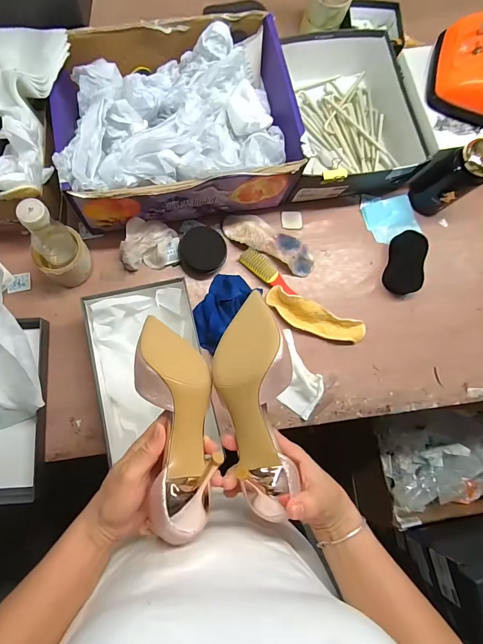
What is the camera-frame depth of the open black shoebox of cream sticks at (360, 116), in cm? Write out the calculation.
Edge pixels: (362, 29), (361, 196)
Physical size parallel to the image plane ≈ 34.2 cm
Apparent size = √((362 − 361)² + (196 − 29)²) = 167 px
Focal length ≈ 320 px
Distance = focal length × physical size ÷ apparent size = 320 × 34.2 ÷ 167 = 65.5 cm
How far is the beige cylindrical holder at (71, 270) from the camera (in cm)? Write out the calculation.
Edge pixels: (65, 227), (90, 275)
Physical size parallel to the image plane ≈ 9.7 cm
Apparent size = √((90 − 65)² + (275 − 227)²) = 54 px
Distance = focal length × physical size ÷ apparent size = 320 × 9.7 ÷ 54 = 57.5 cm
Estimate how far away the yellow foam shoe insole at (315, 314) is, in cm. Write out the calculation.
Edge pixels: (265, 297), (362, 338)
Physical size parallel to the image plane ≈ 20.0 cm
Apparent size = √((362 − 265)² + (338 − 297)²) = 105 px
Distance = focal length × physical size ÷ apparent size = 320 × 20.0 ÷ 105 = 61.0 cm
